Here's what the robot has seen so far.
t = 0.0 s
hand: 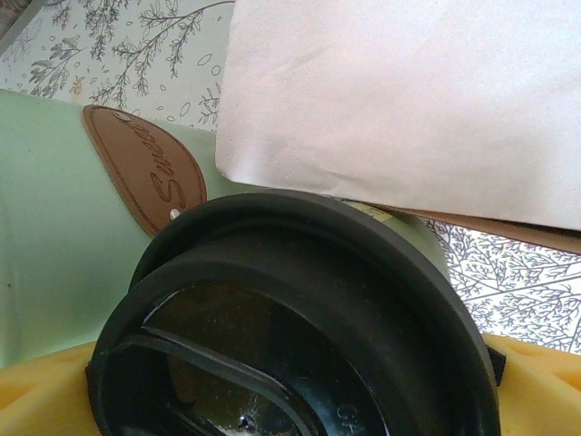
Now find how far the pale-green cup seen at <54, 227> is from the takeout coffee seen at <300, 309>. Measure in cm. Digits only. 6.7
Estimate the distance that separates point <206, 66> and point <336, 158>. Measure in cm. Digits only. 12.8
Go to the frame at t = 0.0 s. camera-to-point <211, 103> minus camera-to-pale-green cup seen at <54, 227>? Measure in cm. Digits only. 12.9
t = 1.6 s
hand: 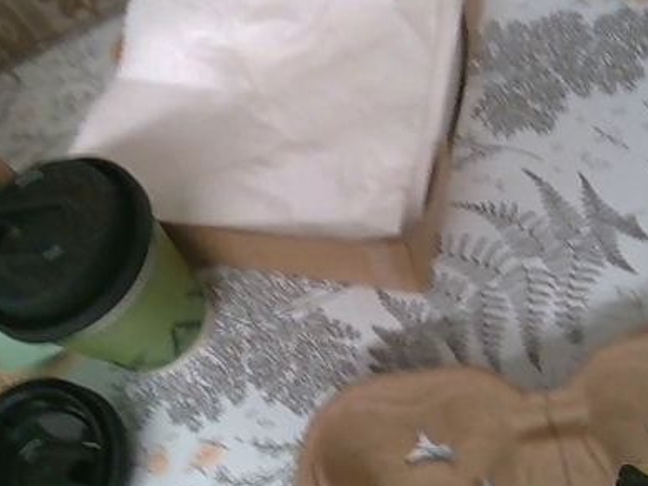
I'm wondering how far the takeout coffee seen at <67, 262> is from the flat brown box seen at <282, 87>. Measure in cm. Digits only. 17.5
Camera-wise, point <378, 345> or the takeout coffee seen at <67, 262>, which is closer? takeout coffee seen at <67, 262>
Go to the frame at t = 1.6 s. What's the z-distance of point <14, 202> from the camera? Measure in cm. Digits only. 27.9
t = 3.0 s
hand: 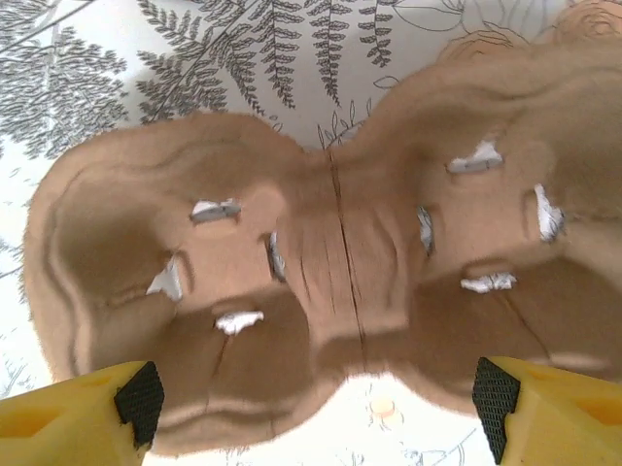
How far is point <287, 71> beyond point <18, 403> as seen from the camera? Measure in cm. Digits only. 8.0
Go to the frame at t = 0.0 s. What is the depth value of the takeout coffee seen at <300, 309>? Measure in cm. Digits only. 5.4
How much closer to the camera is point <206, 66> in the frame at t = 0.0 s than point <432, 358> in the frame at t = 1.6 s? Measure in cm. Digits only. 11.7
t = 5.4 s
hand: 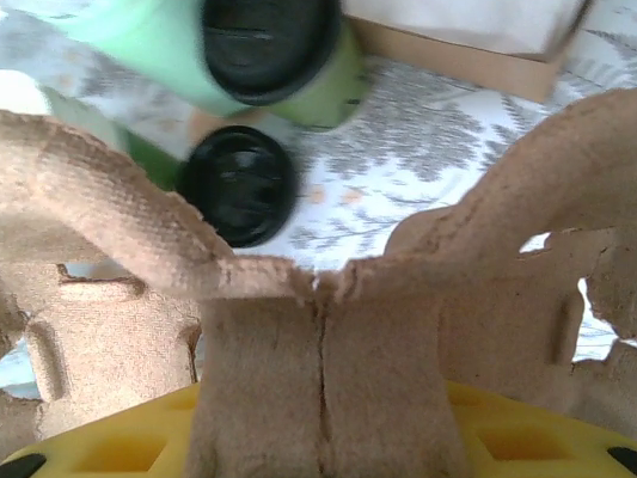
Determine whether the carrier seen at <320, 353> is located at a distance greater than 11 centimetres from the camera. nope
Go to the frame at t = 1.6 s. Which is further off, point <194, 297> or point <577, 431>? point <194, 297>
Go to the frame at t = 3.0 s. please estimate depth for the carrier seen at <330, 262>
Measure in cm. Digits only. 11.5
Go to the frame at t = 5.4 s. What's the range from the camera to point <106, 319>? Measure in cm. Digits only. 9.7
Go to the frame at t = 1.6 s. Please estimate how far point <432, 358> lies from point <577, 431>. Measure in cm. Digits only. 8.4
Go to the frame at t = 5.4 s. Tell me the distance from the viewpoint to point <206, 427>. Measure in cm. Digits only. 6.2
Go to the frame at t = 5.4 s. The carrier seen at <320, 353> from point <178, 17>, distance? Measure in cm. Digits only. 26.2
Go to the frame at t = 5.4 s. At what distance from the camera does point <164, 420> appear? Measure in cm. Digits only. 7.3
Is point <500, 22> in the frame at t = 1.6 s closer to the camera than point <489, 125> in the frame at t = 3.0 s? nope
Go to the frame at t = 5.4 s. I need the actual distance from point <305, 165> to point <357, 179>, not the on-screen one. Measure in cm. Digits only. 4.5
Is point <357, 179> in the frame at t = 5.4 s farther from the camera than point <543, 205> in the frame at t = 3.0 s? yep
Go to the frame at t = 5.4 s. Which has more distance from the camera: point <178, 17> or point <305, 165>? point <305, 165>
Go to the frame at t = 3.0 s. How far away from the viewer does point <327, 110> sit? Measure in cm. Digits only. 15.1
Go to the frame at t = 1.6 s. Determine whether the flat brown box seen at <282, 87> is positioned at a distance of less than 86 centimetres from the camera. yep
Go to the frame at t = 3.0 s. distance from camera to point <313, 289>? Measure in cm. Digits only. 11.7
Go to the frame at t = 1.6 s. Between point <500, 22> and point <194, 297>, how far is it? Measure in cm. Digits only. 25.7
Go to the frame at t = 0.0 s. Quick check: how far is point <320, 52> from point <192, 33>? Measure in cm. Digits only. 12.7
